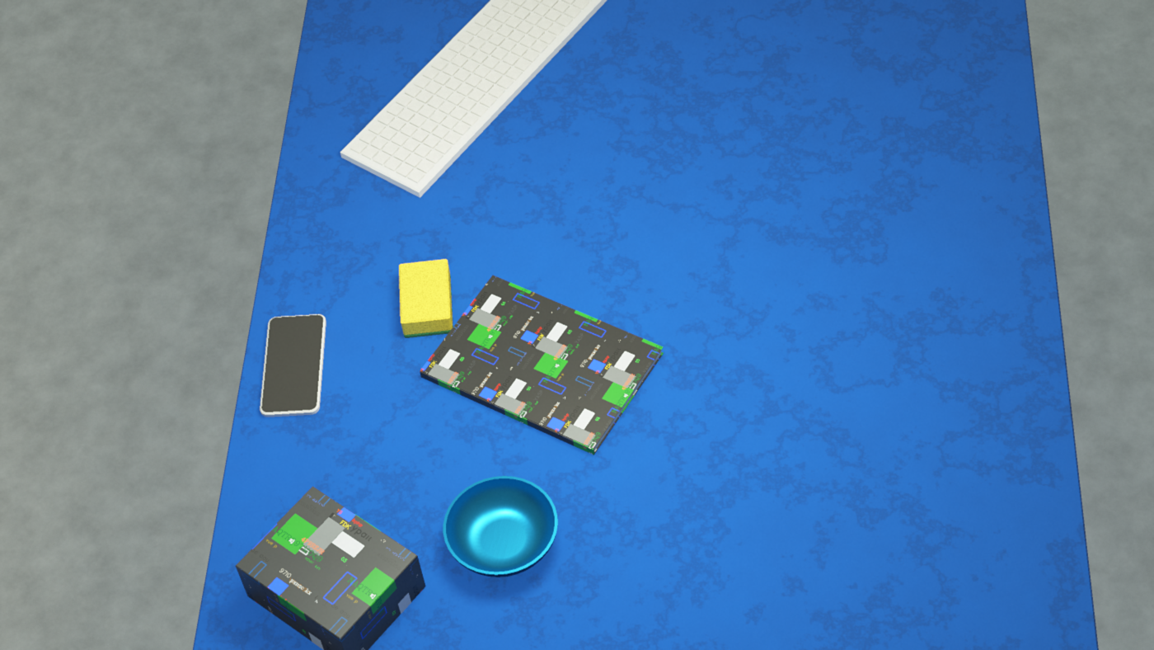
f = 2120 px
What distance is the box at pixel (331, 574) from the camera at?
1. 2.29m
2. 1.29m
3. 4.07m
-> 1. 2.29m
What distance is the bowl at pixel (500, 526) from the camera at?
1. 2.38m
2. 1.28m
3. 0.69m
-> 1. 2.38m
What distance is the point at (194, 581) from the camera at?
1. 3.45m
2. 2.40m
-> 1. 3.45m
What distance is the point at (472, 335) from the camera at?
1. 2.54m
2. 0.57m
3. 1.21m
-> 1. 2.54m
